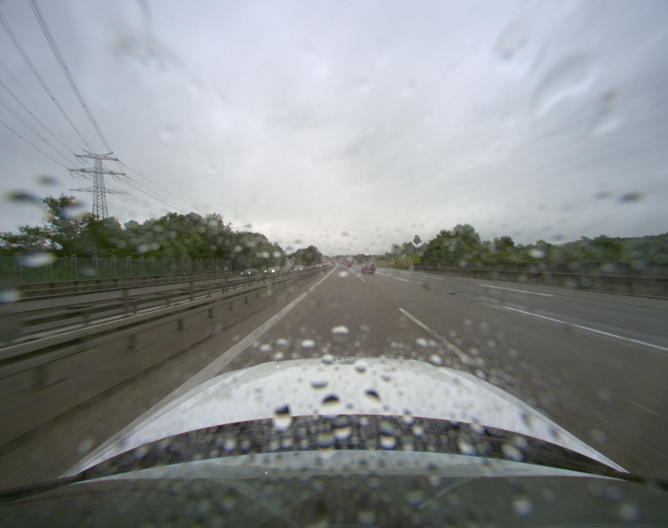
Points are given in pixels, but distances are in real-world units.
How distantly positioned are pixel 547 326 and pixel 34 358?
891 centimetres

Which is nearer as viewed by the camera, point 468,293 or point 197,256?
point 468,293

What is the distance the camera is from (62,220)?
42.6 m

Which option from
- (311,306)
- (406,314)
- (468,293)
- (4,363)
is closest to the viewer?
(4,363)

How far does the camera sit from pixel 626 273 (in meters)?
13.5

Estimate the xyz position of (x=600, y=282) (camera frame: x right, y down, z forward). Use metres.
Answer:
(15.66, 1.15, 14.94)

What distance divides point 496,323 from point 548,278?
17021 mm

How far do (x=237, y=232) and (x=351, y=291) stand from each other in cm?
6330

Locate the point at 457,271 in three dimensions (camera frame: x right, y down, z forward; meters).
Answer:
(15.97, 1.17, 33.71)

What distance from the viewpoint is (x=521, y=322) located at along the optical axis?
6419 mm

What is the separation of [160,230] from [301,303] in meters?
57.1

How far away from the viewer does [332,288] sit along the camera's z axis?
1625 cm

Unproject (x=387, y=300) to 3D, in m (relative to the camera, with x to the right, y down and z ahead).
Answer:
(1.96, 1.54, 10.09)

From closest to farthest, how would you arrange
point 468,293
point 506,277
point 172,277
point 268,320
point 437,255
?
point 268,320, point 468,293, point 506,277, point 172,277, point 437,255

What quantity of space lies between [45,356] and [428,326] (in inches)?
250

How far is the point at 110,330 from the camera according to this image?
3.75 metres

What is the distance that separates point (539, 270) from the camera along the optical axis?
19556mm

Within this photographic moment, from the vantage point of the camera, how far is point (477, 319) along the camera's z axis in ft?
22.0

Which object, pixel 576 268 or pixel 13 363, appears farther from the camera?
pixel 576 268

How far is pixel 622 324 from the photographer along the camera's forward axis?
5963 millimetres

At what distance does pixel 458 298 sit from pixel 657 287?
34.6 ft

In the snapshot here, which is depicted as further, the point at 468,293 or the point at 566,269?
the point at 566,269

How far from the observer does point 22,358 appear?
2684mm
